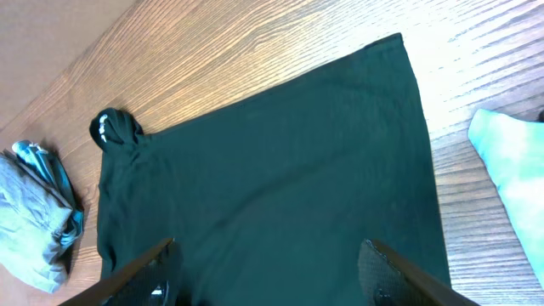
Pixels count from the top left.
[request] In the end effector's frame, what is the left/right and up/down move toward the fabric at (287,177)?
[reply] 21 mm to the right, 99 mm down
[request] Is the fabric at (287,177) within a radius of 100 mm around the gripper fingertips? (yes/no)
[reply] No
